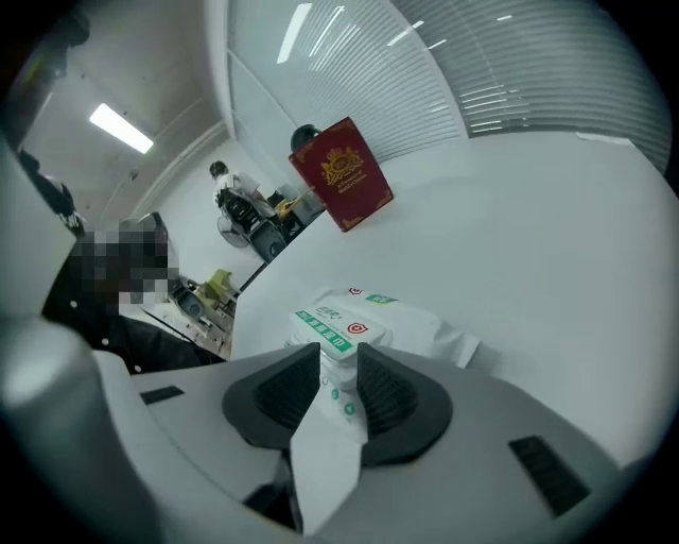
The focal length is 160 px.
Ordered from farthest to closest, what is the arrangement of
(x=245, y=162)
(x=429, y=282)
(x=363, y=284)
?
(x=245, y=162), (x=363, y=284), (x=429, y=282)

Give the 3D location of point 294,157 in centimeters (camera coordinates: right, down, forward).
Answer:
(-9.6, -23.4, 29.4)

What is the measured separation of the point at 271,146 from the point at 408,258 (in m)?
2.260

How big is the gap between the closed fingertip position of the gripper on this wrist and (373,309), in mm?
67

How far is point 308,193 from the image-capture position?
6.844 ft

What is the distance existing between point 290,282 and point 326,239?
15.3 cm

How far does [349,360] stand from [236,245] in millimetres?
3199

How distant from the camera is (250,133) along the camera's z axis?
5.501ft

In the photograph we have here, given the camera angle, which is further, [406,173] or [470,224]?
[406,173]

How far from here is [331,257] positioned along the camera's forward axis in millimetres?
355

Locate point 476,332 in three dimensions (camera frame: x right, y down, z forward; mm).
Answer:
(118, 54, 109)

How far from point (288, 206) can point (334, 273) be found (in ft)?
6.830

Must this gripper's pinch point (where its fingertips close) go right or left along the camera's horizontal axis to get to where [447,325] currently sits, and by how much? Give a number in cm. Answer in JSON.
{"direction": "right", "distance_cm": 9.3}

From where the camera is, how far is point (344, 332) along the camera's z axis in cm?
13.7

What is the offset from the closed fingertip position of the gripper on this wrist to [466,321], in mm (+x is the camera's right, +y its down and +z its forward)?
(122, -5, 14)

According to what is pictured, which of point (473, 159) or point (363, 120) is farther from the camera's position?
point (363, 120)

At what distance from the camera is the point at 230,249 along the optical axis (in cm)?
277.9

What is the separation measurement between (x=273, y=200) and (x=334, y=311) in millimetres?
3234

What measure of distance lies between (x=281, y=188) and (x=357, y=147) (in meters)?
2.911

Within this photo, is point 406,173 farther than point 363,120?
No

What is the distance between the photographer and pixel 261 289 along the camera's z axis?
19.19 inches

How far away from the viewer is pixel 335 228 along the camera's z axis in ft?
1.512

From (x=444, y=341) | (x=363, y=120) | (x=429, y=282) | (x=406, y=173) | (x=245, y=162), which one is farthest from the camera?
(x=245, y=162)

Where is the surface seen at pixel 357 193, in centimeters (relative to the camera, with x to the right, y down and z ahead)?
(3.9, -17.4, 35.3)

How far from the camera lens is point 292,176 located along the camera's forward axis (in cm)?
197.1

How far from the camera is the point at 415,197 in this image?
0.321 meters

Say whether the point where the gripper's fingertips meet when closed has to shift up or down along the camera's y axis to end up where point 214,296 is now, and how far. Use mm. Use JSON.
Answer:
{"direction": "down", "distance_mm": 379}
